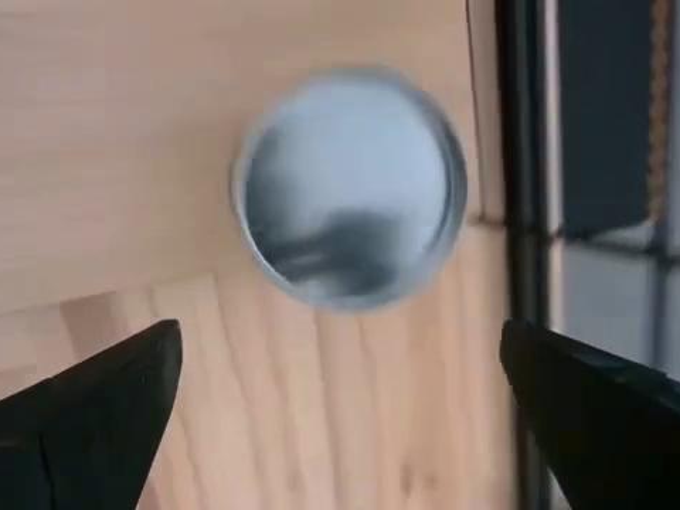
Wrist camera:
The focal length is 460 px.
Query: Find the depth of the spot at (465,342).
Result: 31.2 centimeters.
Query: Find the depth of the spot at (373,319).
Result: 29.2 centimeters.
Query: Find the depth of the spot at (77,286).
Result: 20.2 centimeters.
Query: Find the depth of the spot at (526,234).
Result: 29.3 centimeters.
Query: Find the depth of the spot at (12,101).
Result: 18.3 centimeters.
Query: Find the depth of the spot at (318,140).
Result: 12.7 centimeters.
